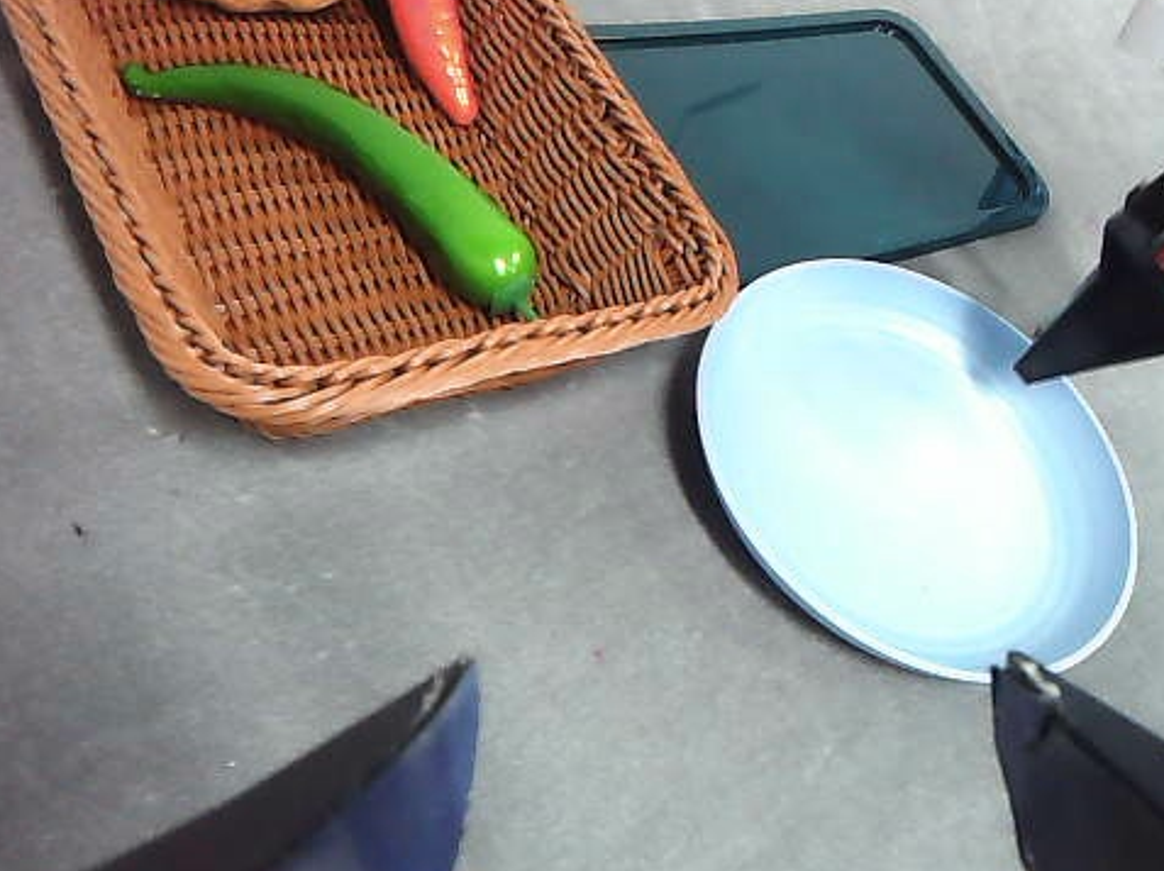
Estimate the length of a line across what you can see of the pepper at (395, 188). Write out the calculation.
Real span ≈ 14.1 cm
Opposite edges: (199, 66), (535, 275)
Span in pixels = √((535 − 199)² + (275 − 66)²) = 396 px
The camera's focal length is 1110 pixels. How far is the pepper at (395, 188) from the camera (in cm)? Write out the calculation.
Distance = focal length × real span ÷ span in pixels = 1110 × 14.1 ÷ 396 = 39.5 cm
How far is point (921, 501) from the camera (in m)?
0.46
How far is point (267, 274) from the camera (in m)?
0.38
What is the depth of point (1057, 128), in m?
0.67
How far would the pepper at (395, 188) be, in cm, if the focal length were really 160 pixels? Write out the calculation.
Distance = focal length × real span ÷ span in pixels = 160 × 14.1 ÷ 396 = 5.7 cm
